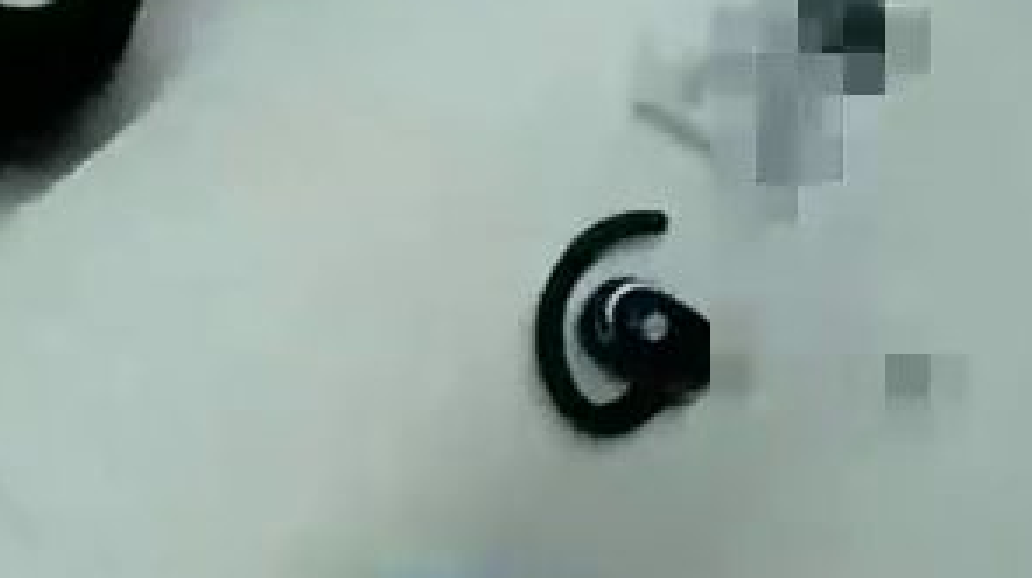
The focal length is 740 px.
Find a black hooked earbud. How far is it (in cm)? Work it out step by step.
Location: (645, 331)
Edge pixels: (580, 235), (651, 418)
Size in pixels = √((651 - 580)² + (418 - 235)²) = 196 px
Actual size ≈ 4.1 cm
Depth = focal length × actual size / size in pixels = 740 × 4.1 / 196 = 15.5 cm
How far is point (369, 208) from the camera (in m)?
0.148
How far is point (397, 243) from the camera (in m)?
0.148
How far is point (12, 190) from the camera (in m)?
0.130
